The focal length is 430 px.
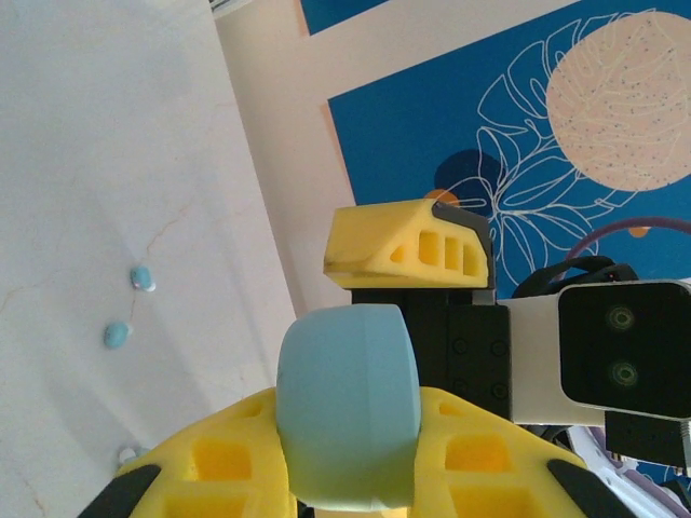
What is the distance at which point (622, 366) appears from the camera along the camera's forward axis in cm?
14.2

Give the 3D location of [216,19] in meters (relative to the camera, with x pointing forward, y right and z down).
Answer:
(0.760, -0.234, -0.431)

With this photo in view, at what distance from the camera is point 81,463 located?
31.5cm

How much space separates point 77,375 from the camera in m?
0.329

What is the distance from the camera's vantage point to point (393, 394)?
0.071 m

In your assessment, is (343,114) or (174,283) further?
(343,114)

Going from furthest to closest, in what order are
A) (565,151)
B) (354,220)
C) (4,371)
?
(565,151)
(4,371)
(354,220)

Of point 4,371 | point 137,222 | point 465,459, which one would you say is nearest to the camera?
point 465,459

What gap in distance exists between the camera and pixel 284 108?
742 mm

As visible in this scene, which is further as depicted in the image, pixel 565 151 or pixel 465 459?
pixel 565 151

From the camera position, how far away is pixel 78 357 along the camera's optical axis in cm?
33.3

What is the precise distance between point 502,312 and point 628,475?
26.7cm

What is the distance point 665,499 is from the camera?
0.337m

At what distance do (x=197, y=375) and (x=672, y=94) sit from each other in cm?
71.3

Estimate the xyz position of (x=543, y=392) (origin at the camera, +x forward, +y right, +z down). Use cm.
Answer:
(16.3, 7.6, 5.2)

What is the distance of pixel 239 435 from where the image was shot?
7.2 cm

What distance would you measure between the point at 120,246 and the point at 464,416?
1.310ft

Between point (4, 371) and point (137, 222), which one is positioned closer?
point (4, 371)

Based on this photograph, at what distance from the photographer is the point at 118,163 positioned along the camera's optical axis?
1.379 ft

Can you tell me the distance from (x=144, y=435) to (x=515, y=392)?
1.098ft

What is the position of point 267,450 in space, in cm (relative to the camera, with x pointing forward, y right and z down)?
(6.8, -1.3, 3.1)

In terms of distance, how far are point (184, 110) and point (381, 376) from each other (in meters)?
0.563

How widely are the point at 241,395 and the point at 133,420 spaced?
0.158m
